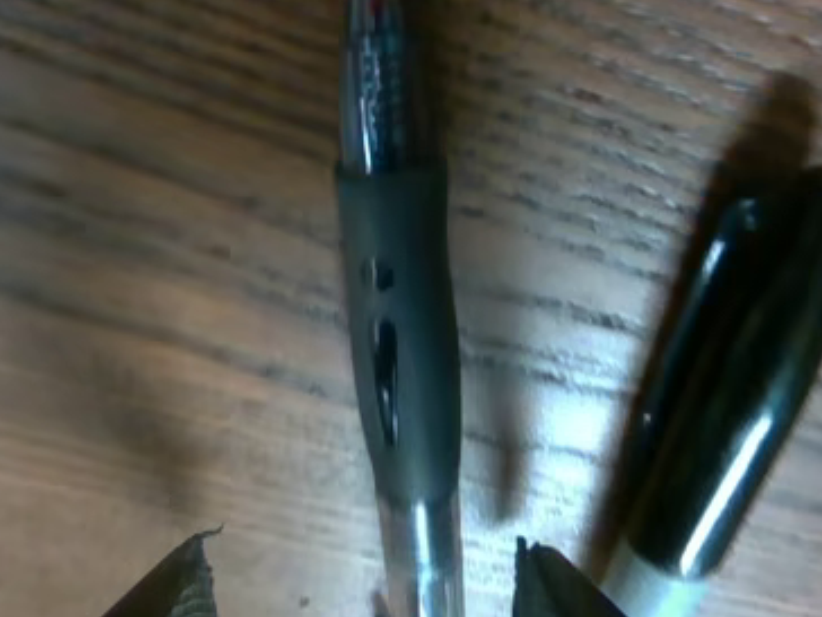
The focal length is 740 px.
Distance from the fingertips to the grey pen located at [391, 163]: 54 mm.
